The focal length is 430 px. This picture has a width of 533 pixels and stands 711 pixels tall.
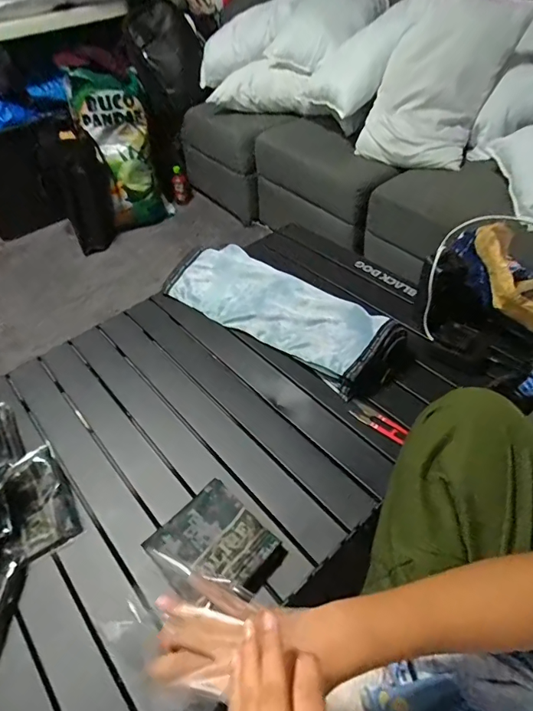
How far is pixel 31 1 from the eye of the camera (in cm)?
140.4

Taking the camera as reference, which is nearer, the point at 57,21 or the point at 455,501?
the point at 455,501

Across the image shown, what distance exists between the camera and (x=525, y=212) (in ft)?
3.35

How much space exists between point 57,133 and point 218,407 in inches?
60.32

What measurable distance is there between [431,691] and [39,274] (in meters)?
1.92

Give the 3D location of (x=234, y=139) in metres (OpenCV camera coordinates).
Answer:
(-0.114, -0.775, 1.527)

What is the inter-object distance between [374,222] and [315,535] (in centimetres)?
97.8

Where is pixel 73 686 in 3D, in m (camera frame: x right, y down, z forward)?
(-0.197, 0.339, 0.437)

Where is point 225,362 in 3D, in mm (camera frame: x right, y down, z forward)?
(-72, 11, 748)

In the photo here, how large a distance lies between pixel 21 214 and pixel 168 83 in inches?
32.93

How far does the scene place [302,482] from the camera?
0.59 meters

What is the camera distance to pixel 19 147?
1.69 meters

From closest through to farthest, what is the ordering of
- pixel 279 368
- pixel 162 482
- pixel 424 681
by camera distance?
pixel 424 681, pixel 162 482, pixel 279 368

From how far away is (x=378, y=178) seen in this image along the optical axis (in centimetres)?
136.3

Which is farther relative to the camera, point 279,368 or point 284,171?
point 284,171

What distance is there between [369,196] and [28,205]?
1479 mm

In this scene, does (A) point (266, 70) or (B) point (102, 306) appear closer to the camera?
(A) point (266, 70)

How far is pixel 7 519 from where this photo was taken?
1.743 ft

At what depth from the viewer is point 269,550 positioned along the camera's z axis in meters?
0.51

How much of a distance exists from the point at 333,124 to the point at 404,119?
0.29 m

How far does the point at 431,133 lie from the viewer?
1.22 m

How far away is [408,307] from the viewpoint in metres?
0.84

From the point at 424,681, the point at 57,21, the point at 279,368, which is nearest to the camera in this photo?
the point at 424,681
